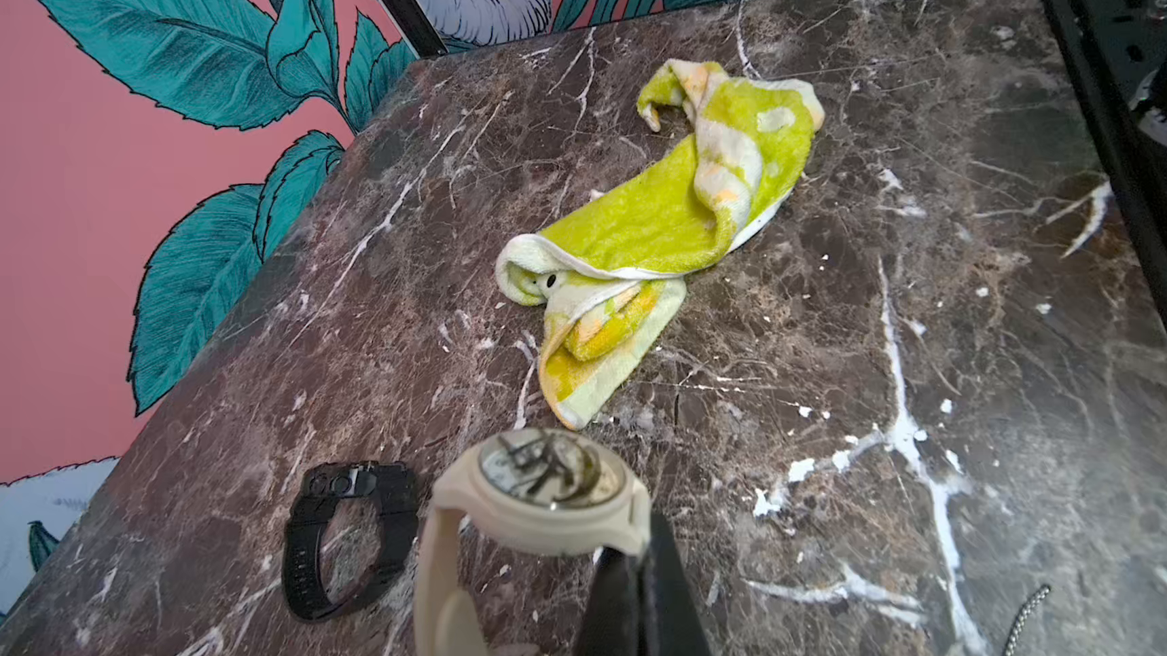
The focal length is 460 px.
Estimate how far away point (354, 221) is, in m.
0.482
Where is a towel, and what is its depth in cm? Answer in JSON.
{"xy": [604, 265], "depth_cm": 29.3}
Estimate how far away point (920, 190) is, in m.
0.295
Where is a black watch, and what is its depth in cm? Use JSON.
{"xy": [364, 480], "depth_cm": 25.6}
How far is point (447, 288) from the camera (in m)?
0.383
